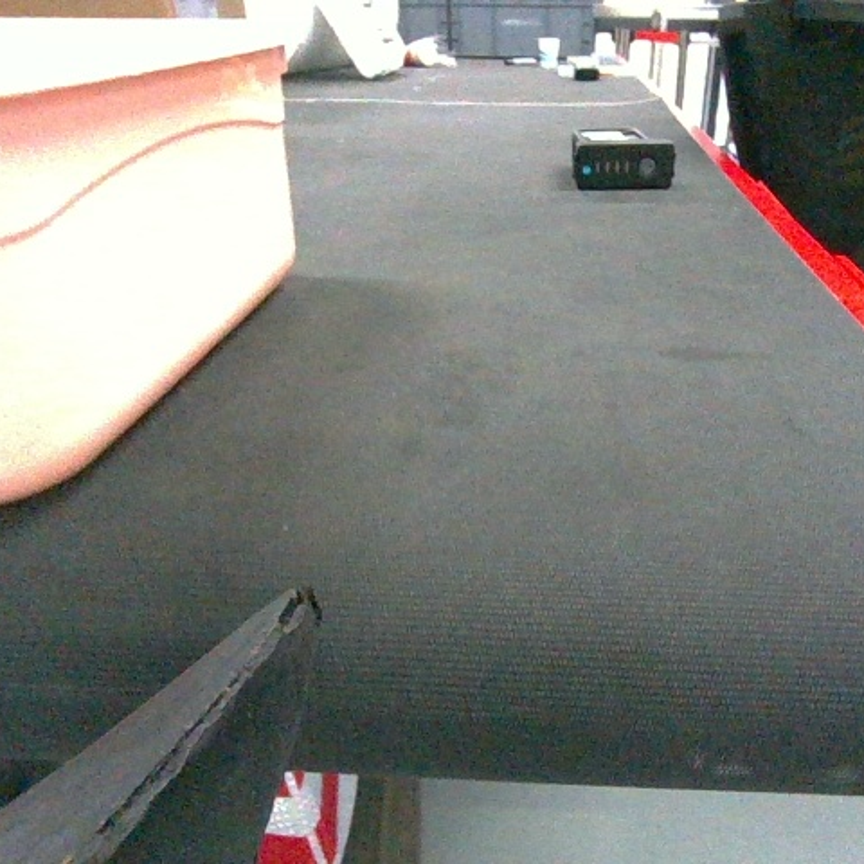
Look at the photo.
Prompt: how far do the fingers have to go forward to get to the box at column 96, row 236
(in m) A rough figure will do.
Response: The box at column 96, row 236 is 0.18 metres ahead.

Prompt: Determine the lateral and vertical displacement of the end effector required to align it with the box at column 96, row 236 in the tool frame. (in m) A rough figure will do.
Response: Shift it 0.17 metres left and 0.01 metres up.

